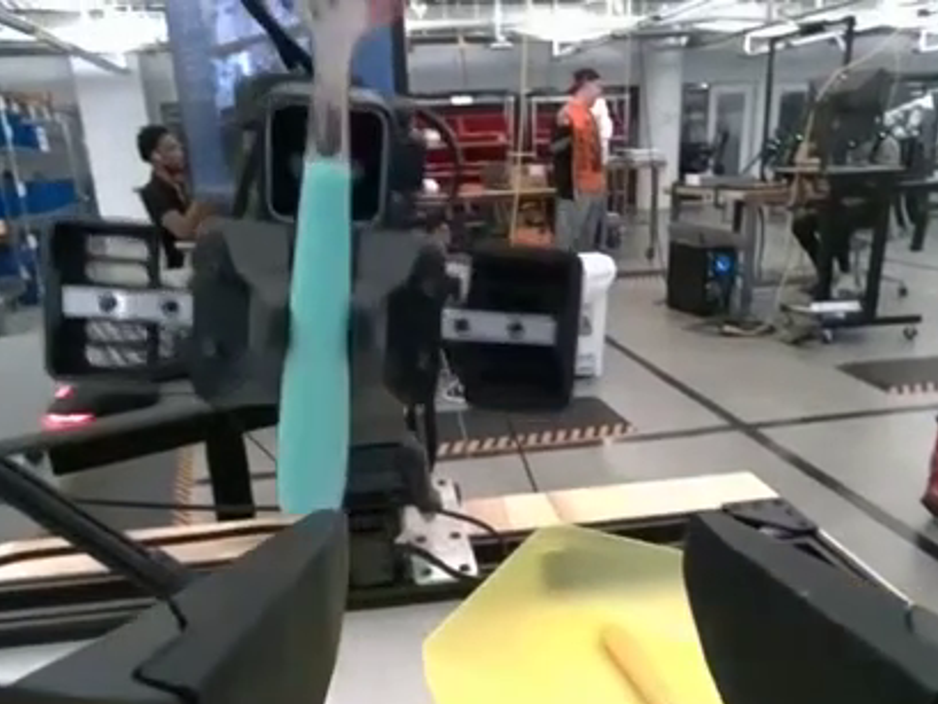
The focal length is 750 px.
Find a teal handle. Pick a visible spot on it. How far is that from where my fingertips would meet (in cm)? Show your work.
Where the fingertips would meet: pixel (522, 542), depth ≈ 10.9 cm
Teal handle: pixel (315, 365), depth ≈ 18.8 cm
Ahead = object depth - fingertip depth = 18.8 - 10.9 = 7.9 cm
Right of the fingertips ≈ -4.5 cm
Down from the fingertips ≈ -3.1 cm
Distance = √(ahead² + right² + down²) = √(7.9² + (-4.5)² + (-3.1)²) = 9.6 cm
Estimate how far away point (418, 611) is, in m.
0.588
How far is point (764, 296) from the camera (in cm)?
497.9
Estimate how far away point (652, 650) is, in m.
0.526
